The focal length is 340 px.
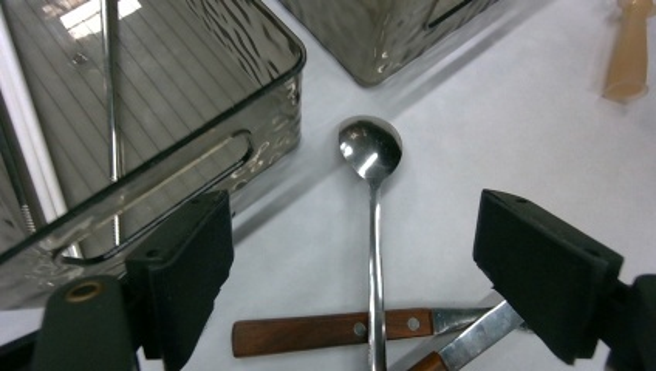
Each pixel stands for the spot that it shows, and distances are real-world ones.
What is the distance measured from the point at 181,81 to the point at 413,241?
169mm

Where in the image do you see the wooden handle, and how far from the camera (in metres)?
[325,330], 0.164 metres

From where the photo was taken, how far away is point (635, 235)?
7.67 inches

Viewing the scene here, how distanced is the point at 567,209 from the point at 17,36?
0.35 metres

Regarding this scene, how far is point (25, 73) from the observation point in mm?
202

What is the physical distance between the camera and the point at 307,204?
18.9 centimetres

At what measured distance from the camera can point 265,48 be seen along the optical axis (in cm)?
15.8

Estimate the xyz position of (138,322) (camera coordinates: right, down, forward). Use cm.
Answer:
(-3.6, 2.6, 6.4)

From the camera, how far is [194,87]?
205mm

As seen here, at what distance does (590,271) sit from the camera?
62mm

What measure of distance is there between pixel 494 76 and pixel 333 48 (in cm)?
10.9

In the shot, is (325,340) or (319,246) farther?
(319,246)

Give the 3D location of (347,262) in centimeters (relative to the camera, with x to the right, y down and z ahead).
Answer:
(1.1, 4.1, 18.1)

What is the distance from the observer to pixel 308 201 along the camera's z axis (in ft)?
0.62

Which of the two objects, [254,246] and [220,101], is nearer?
[254,246]

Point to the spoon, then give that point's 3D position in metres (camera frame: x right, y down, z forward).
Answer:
[373, 232], at (0.025, 0.025, 0.181)

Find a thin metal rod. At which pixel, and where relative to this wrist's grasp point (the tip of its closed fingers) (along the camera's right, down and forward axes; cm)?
(112,93), offset (-13.9, -6.3, 8.7)

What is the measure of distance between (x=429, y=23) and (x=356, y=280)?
0.15 metres

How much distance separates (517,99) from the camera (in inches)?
8.62

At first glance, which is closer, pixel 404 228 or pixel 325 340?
pixel 325 340
